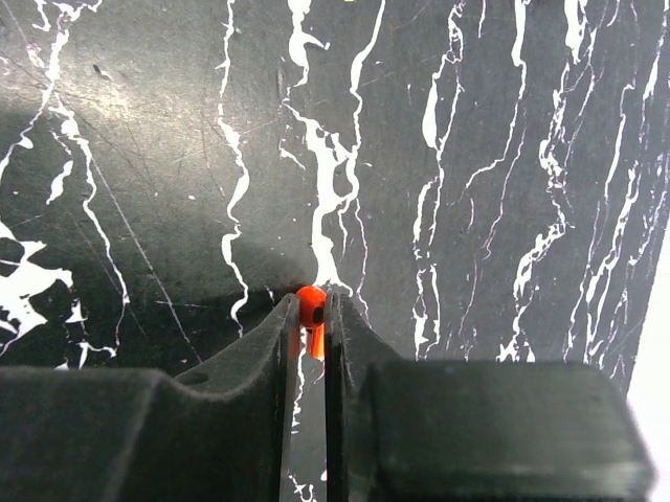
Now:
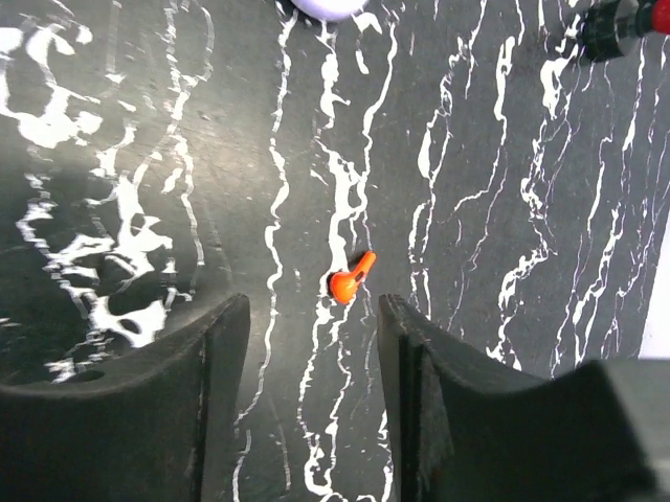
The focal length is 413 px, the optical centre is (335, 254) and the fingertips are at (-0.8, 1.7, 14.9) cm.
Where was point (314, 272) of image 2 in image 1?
[295, 288]
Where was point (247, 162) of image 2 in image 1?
[183, 144]
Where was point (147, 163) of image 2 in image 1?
[11, 156]
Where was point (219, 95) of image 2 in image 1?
[124, 37]
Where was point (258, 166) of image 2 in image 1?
[200, 149]
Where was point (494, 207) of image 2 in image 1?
[511, 179]
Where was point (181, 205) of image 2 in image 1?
[80, 218]
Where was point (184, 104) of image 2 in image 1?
[61, 52]
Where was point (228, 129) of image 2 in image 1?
[147, 93]
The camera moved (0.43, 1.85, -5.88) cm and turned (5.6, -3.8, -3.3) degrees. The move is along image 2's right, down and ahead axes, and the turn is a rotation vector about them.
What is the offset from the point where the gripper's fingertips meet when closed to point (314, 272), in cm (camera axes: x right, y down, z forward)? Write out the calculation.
In image 1: (295, 288)
Lens distortion: small
Corrected for the turn = (295, 288) rotated by (-5.6, 3.8, 3.3) degrees = (319, 327)
Shift in y = 327 - 272 = 55 px
Pixels from centre = 327 - 254 = 73 px
Depth = (focal length * move down - pixels from centre * move ahead) / shift = (413 * 1.85 - 73 * (-5.88)) / 55 = (764.05 - (-429.24)) / 55 = 1193.29 / 55 = 21.7 cm
Right of the camera = (x - centre x) * depth / focal length = (314 - 335) * 21.7 / 413 = -1.1 cm
Down from the camera = (y - centre y) * depth / focal length = (272 - 254) * 21.7 / 413 = 0.9 cm
Offset = (right, down, depth) - fingertips = (-1.1, 0.9, 21.7) - (-0.8, 1.7, 14.9) = (-0.3, -0.8, 6.8) cm
Would closing now pinch that exact spot? no
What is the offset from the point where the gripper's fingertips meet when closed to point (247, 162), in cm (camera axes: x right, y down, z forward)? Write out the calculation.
In image 1: (183, 144)
Lens distortion: small
Corrected for the turn = (183, 144) rotated by (-5.6, 3.8, 3.3) degrees = (221, 181)
Shift in x = 221 - 247 = -26 px
Pixels from centre = 221 - 335 = -114 px
Depth = (focal length * move right - pixels from centre * move ahead) / shift = (413 * 0.43 - (-114) * (-5.88)) / (-26) = (177.59 - 670.32) / (-26) = -492.73 / (-26) = 19.0 cm
Right of the camera = (x - centre x) * depth / focal length = (247 - 335) * 19.0 / 413 = -4.0 cm
Down from the camera = (y - centre y) * depth / focal length = (162 - 254) * 19.0 / 413 = -4.2 cm
Offset = (right, down, depth) - fingertips = (-4.0, -4.2, 19.0) - (-0.8, 1.7, 14.9) = (-3.2, -5.9, 4.1) cm
Would closing now pinch that exact spot? no
